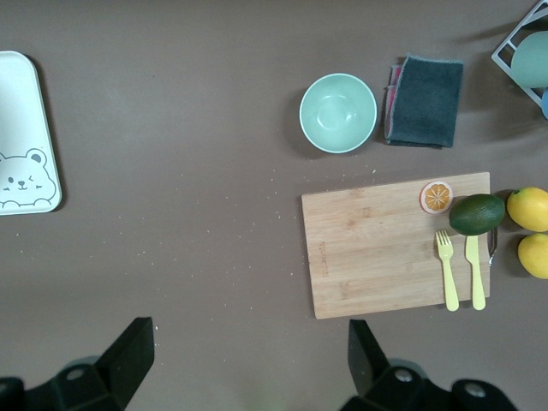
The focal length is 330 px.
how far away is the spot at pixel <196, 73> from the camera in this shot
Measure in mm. Approx. 552 millimeters.
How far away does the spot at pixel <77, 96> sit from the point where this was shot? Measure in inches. Approx. 22.0 inches.
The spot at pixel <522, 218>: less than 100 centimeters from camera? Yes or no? Yes.
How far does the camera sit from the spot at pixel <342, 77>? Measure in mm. Approx. 506 millimeters.
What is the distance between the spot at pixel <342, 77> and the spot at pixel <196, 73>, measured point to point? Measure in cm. Approx. 24.1 centimeters.
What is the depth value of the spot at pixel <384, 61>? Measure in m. Approx. 0.546 meters.
